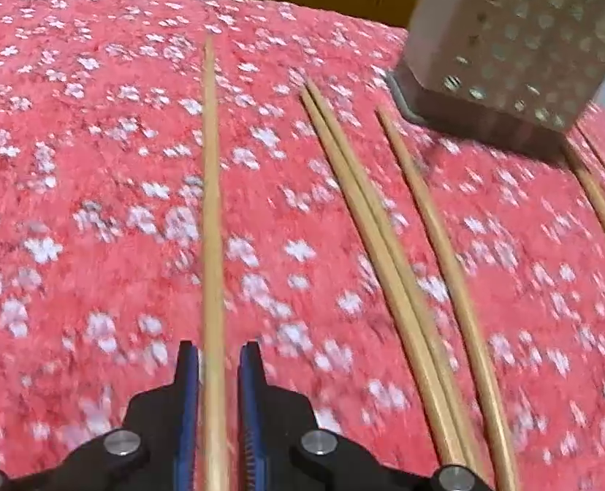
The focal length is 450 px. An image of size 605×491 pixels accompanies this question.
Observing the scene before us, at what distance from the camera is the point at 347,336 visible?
14.5 centimetres

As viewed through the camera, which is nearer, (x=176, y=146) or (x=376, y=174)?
(x=176, y=146)

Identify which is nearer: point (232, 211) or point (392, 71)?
point (232, 211)

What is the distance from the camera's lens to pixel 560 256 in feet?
0.681

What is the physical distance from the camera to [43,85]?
18.9 cm

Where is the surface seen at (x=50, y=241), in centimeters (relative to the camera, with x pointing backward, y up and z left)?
(-13.5, 0.1, 8.5)

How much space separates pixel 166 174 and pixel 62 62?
111 mm

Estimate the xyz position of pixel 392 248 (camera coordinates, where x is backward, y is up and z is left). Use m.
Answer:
(-0.170, -0.001, -0.035)

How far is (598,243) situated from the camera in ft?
0.754

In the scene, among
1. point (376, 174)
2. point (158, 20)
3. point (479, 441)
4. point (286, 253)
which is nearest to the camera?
point (479, 441)

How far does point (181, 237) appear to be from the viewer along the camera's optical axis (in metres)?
0.152

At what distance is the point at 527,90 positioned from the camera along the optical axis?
0.761 feet

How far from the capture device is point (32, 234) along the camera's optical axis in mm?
134

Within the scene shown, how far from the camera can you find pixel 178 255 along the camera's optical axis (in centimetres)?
14.7

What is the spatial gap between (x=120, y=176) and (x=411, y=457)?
5.65 inches

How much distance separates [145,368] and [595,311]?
20.7cm

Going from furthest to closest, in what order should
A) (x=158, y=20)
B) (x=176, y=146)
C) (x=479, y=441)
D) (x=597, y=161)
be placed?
(x=597, y=161) → (x=158, y=20) → (x=176, y=146) → (x=479, y=441)

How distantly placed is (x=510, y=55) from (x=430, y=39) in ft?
0.151

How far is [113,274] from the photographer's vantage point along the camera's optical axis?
0.443ft

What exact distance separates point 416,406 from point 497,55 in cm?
18.5

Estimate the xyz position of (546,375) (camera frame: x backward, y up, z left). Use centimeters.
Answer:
(-15.7, -5.1, -10.1)

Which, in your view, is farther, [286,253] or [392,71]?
[392,71]

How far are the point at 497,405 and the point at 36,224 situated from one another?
6.79 inches
